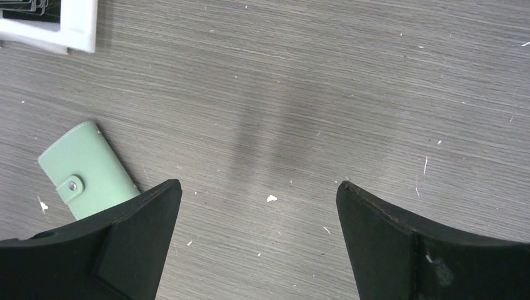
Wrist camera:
For alignment with the card holder seen at column 80, row 164, the direction of travel is left.
